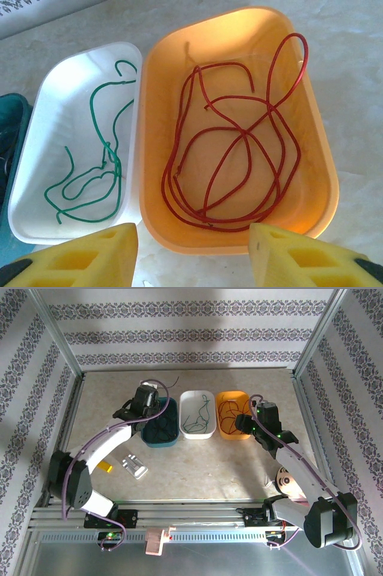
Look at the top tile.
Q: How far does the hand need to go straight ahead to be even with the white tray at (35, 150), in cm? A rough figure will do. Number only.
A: 20
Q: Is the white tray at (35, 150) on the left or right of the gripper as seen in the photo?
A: left
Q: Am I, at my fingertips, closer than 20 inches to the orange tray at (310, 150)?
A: Yes
